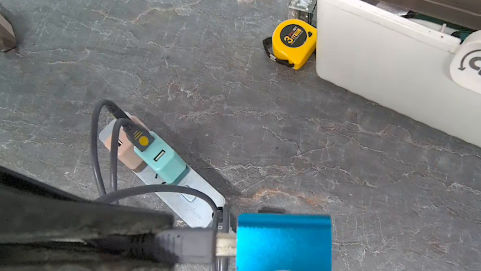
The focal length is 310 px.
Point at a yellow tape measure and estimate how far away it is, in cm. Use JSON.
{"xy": [294, 35], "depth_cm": 39.8}
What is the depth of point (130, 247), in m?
0.091
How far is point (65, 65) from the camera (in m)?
0.439
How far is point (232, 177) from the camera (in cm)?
36.2
